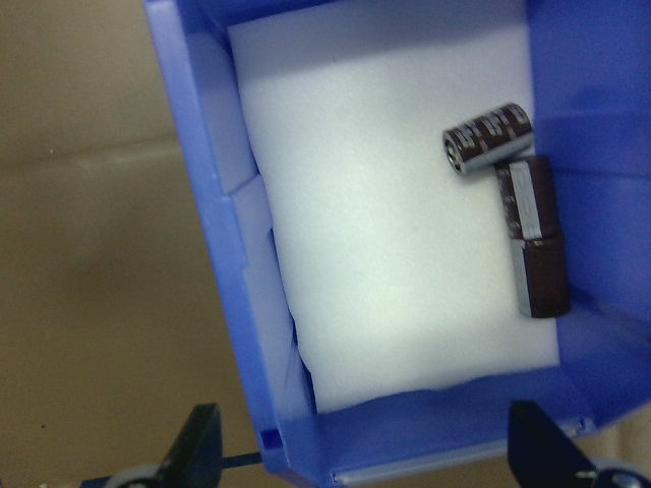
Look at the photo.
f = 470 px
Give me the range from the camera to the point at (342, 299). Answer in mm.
approx. 303 millimeters
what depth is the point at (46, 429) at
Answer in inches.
approx. 13.6 inches
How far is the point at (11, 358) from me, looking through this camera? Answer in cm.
approx. 33.3 centimeters
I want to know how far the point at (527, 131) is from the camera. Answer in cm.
approx. 26.7 centimeters
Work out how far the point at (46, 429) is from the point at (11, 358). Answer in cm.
approx. 6.0 centimeters
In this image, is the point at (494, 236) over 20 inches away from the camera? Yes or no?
no
